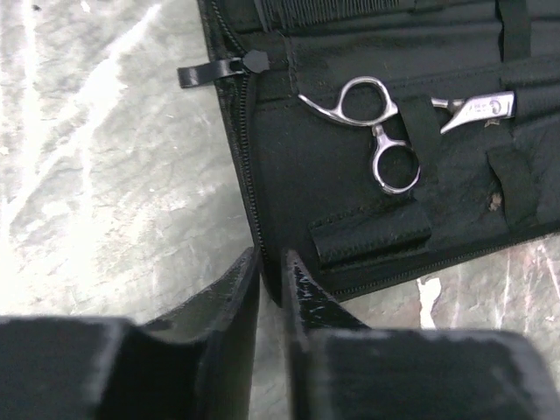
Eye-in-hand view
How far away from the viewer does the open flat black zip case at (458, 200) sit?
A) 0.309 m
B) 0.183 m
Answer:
B) 0.183 m
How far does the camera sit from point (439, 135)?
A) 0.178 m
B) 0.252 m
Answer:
A) 0.178 m
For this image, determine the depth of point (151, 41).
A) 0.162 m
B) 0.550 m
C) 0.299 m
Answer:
A) 0.162 m
